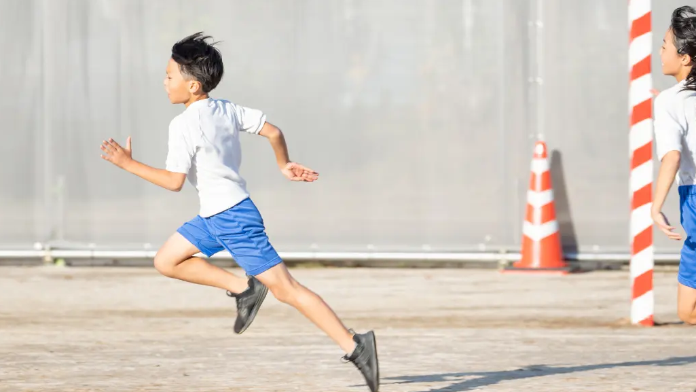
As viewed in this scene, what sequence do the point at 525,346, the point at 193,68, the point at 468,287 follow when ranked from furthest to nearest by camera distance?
the point at 468,287 > the point at 525,346 > the point at 193,68

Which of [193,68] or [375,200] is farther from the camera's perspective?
[375,200]

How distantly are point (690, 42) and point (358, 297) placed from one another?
909 cm

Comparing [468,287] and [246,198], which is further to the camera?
[468,287]

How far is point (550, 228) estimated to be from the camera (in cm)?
2486

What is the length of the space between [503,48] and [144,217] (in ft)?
12.1

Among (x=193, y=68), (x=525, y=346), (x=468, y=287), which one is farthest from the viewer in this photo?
(x=468, y=287)

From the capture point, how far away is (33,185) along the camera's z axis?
87.2ft

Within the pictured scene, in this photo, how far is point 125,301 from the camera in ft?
71.6

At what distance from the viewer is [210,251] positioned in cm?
1383

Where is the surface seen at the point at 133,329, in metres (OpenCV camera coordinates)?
(-1.42, 0.88, 18.92)

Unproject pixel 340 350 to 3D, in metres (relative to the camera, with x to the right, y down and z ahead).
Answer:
(-0.04, 0.92, 16.86)

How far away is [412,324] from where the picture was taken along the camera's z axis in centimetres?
1931

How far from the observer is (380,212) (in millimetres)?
26014

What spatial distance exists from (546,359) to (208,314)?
4689 millimetres

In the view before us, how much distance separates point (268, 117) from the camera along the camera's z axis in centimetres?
2611

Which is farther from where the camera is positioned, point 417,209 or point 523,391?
point 417,209

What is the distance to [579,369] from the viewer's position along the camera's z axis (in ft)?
50.9

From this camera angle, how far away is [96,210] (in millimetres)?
26521

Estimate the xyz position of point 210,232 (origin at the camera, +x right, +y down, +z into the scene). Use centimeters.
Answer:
(-66, 17, 1370)

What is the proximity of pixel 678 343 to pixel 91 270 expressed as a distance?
949 cm

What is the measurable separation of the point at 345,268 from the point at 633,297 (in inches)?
287

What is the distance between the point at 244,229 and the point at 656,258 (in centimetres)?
1232
